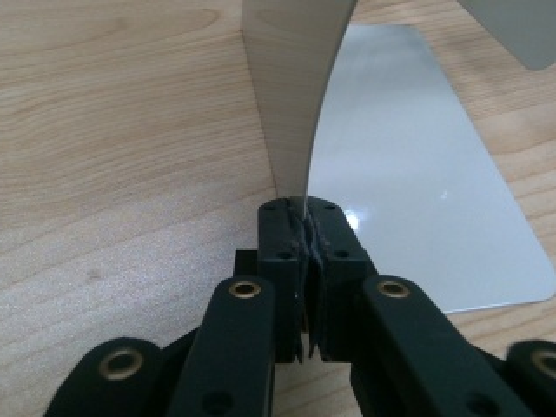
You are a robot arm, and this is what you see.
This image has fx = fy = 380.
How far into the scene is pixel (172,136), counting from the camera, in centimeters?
13.2 centimeters or so.

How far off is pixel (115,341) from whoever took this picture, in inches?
Roughly 2.3 inches from the viewpoint.

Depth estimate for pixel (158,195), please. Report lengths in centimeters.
Approximately 11.9 centimeters.

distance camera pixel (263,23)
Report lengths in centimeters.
I'd say 12.0 centimeters.

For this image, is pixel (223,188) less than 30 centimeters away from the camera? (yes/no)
Yes.

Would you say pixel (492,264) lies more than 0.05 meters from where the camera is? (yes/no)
Yes.

